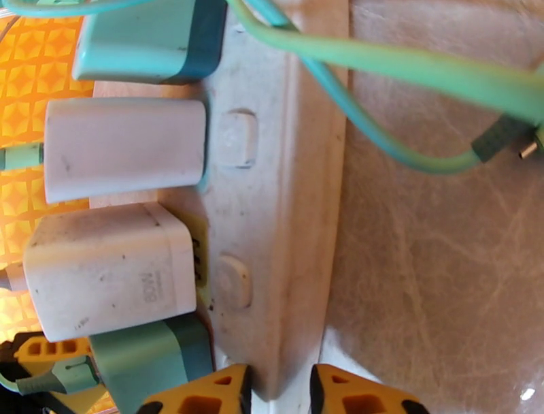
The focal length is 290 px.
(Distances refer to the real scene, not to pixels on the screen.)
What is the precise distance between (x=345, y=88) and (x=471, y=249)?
0.183 ft

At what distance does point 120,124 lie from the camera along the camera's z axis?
64 millimetres

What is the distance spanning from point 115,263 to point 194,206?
0.033m

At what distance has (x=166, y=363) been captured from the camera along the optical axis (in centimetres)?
8.8

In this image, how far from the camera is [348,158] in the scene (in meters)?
0.087

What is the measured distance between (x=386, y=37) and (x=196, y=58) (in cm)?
5.7

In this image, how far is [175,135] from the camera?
7.6cm

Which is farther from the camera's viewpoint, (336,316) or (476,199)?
(336,316)

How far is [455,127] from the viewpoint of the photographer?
62 mm

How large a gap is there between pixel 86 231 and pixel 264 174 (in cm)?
5.8

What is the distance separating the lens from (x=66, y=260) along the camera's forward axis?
0.201ft

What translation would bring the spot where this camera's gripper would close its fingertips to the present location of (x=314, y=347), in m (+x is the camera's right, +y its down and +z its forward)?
(0.010, -0.004, 0.007)

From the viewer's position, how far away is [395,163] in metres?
0.076

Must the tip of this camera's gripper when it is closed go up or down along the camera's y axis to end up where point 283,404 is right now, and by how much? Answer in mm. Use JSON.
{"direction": "down", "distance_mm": 19}

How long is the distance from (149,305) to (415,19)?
0.121 metres

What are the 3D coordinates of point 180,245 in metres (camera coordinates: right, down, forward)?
(-0.031, 0.007, 0.085)

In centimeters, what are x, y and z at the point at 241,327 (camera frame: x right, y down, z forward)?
(-1.3, 3.4, 8.8)

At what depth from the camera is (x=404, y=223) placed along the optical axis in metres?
0.077

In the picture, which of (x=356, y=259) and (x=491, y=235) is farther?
(x=356, y=259)

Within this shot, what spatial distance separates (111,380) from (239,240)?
0.222 ft

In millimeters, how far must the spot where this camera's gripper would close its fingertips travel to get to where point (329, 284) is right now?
32

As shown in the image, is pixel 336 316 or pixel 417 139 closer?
pixel 417 139

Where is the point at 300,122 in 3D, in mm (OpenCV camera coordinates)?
(5, -25, 68)

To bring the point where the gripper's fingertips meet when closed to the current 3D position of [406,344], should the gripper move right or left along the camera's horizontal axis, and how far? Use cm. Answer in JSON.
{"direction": "right", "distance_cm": 3.8}

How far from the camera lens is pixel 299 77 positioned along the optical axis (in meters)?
0.064
